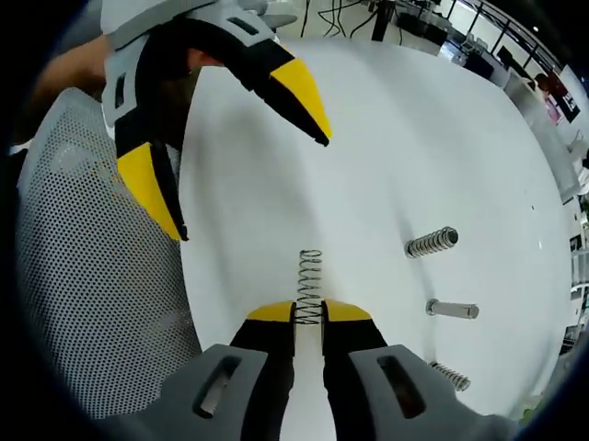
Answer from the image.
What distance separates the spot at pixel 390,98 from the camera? The camera is separated from the spot at pixel 390,98 by 23.0 cm.
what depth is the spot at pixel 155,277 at Along the camera's viewing axis, the spot at pixel 155,277 is 14.8 cm out.
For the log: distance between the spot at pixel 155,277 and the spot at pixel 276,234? Measured point to point, the spot at pixel 155,277 and the spot at pixel 276,234 are 13.3 cm apart.
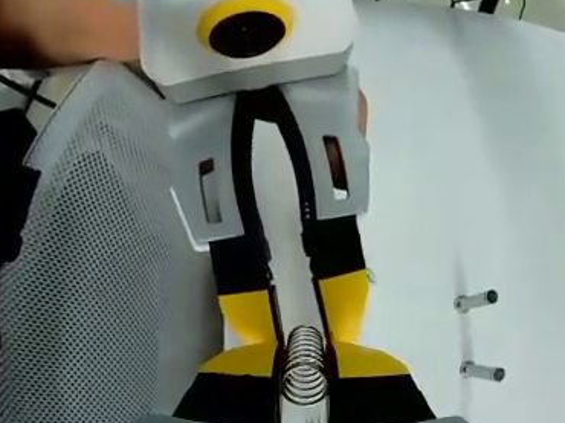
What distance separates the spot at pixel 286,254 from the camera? The camera is separated from the spot at pixel 286,254 by 28.7 cm.
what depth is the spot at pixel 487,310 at Along the camera's viewing axis, the spot at pixel 487,310 is 24.4 cm out.
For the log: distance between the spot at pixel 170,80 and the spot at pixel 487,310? Measured point to point, the spot at pixel 170,80 and the spot at pixel 487,310 are 30.2 cm apart.
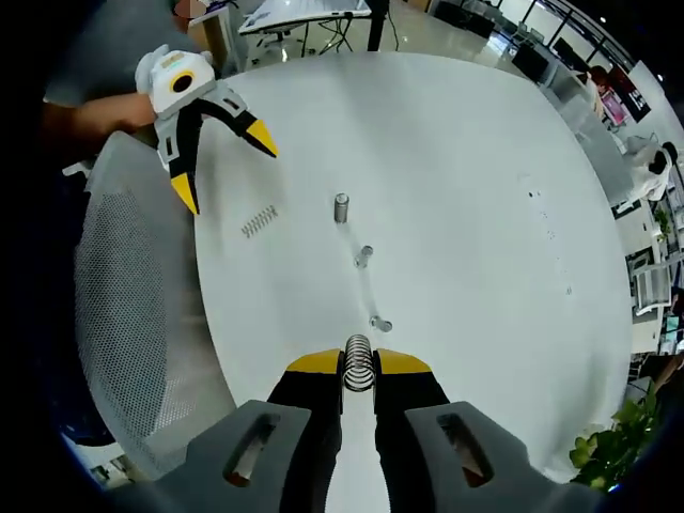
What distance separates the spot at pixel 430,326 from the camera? The camera is separated from the spot at pixel 430,326 by 25.5 cm.
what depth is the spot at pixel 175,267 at Along the camera's viewing axis, the spot at pixel 175,267 is 24.8 cm out.
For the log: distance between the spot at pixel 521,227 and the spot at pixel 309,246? Measured point to point, the spot at pixel 521,227 and the spot at pixel 309,246 are 34.5 cm apart.
